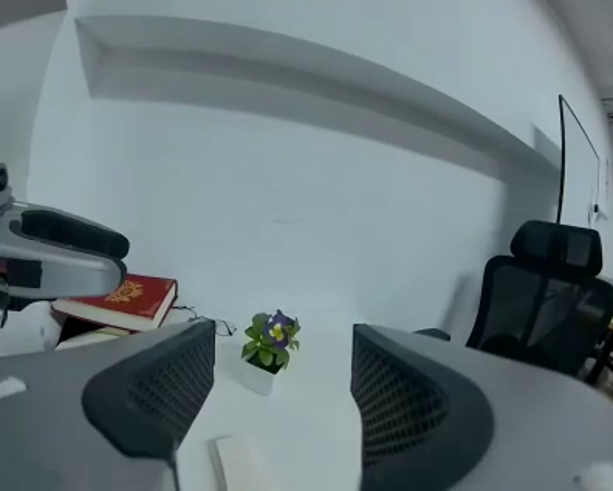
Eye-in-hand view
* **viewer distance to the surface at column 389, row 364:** 0.073m
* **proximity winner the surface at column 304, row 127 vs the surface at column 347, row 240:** the surface at column 304, row 127
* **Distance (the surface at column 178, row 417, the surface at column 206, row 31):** 0.621m
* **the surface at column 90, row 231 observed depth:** 0.153m
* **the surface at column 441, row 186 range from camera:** 0.774m
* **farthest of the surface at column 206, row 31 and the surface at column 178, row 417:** the surface at column 206, row 31
